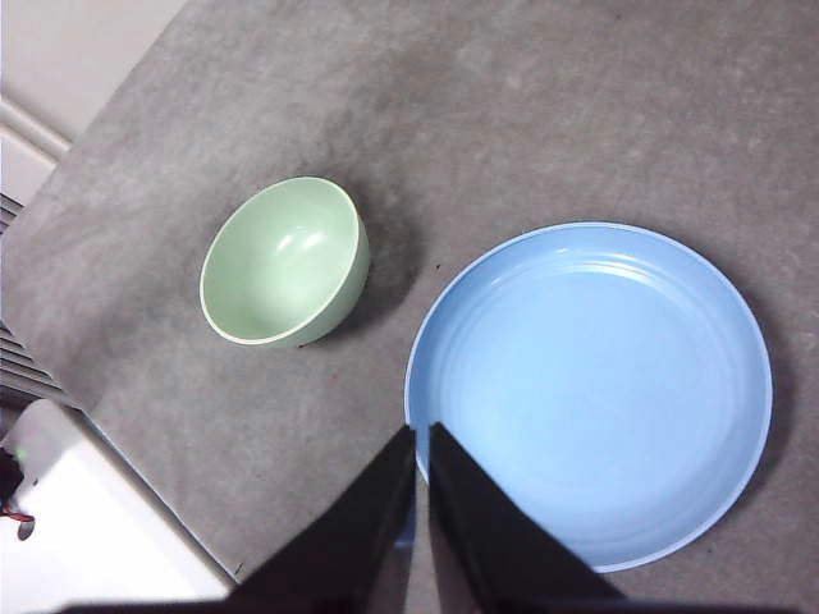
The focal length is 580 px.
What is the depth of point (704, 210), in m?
0.359
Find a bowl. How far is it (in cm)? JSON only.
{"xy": [286, 265], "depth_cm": 47.1}
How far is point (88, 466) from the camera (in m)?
0.486
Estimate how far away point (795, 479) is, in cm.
28.7
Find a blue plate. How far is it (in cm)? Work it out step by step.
Position in the image: (593, 361)
Endpoints: (440, 297), (752, 469)
Span in the image = sqrt((752 - 440)^2 + (469 - 297)^2) = 356 px
Physical span ≈ 19.6 cm
Depth = focal length * physical span / span in the image = 580 * 19.6 / 356 = 31.9 cm
